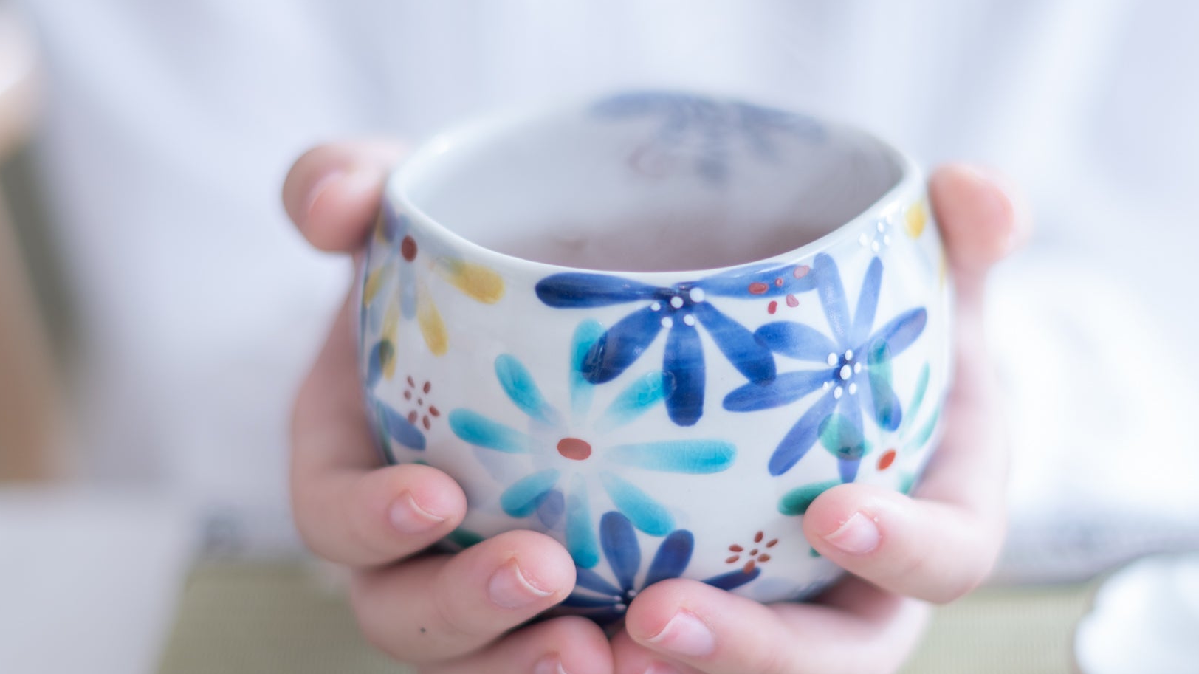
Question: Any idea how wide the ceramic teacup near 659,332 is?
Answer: My estimate is 10.0 cm.

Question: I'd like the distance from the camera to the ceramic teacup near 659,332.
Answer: It's roughly 33.0 cm from the lens.

